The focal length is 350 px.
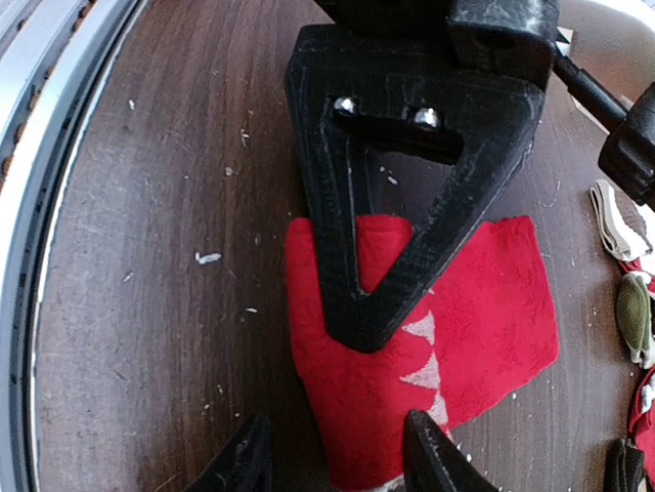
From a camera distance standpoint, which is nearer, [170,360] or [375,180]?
[170,360]

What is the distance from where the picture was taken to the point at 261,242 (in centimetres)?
11.5

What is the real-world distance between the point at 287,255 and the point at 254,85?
0.243ft

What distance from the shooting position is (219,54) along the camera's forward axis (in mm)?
128

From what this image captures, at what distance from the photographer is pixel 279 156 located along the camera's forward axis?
0.416 feet

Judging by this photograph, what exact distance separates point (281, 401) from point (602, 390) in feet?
0.80

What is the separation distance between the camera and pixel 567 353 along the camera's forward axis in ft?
0.58

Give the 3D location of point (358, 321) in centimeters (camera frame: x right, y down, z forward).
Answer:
(0.7, 2.1, 9.2)

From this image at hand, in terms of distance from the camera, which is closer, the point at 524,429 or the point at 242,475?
the point at 242,475

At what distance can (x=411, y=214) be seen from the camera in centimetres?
14.7

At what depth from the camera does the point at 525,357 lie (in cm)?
14.7

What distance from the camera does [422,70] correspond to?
0.07 m

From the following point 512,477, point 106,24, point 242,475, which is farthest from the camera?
point 512,477

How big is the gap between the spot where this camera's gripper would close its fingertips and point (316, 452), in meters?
0.02

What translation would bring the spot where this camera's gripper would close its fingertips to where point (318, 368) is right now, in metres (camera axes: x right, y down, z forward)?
(-0.005, -0.019, 0.003)

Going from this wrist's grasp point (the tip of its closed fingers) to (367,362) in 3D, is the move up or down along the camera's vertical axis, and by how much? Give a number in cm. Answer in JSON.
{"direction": "up", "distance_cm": 2.3}

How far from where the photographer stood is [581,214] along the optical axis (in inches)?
9.21

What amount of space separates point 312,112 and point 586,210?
0.27 metres

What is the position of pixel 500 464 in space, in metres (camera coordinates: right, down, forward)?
(0.083, 0.108, 0.133)

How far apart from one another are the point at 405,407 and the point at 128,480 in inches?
3.36

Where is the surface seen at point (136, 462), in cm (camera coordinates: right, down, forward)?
(-5.8, 6.4, 7.7)

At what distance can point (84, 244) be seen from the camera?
8.9 cm

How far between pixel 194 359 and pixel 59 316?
44 mm

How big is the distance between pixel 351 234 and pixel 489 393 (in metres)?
0.10

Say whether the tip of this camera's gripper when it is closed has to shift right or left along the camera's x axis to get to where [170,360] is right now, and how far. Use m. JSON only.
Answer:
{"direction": "left", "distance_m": 0.049}

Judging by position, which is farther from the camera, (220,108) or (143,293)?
(220,108)

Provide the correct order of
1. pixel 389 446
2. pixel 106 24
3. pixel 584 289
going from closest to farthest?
pixel 389 446, pixel 106 24, pixel 584 289
